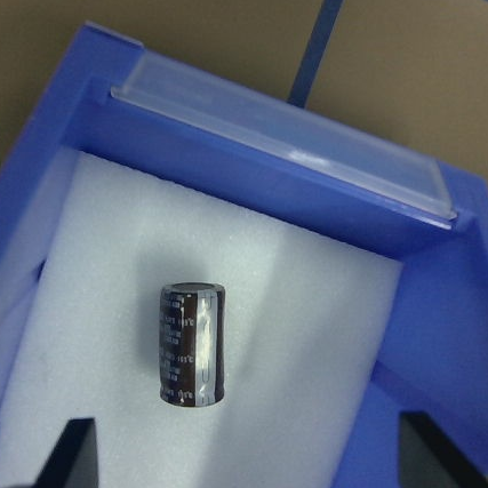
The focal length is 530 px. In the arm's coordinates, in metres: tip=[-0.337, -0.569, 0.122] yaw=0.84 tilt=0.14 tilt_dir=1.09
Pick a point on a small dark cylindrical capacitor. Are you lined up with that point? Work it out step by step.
Small dark cylindrical capacitor: pixel (191, 308)
Where the gripper would land: (210, 360)
Offset right in the image ≈ -0.008 m
Offset up in the image ≈ 0.024 m
Image right, in the arm's axes = (cos(yaw), sin(yaw)) = (cos(0.84), sin(0.84)) = (0.667, 0.745)
Image up, in the arm's axes = (-sin(yaw), cos(yaw)) = (-0.745, 0.667)
Move = offset right × image right + offset up × image up = -0.008 × (0.667, 0.745) + 0.024 × (-0.745, 0.667) = (-0.023, 0.010) m
Goal = tip + move = (-0.337, -0.569) + (-0.023, 0.010) = (-0.360, -0.559) m
Distance to move = √((-0.023)² + 0.010²) = 0.025 m
Lined up (within 0.02 m)? 0.025 ≥ 0.02, so no
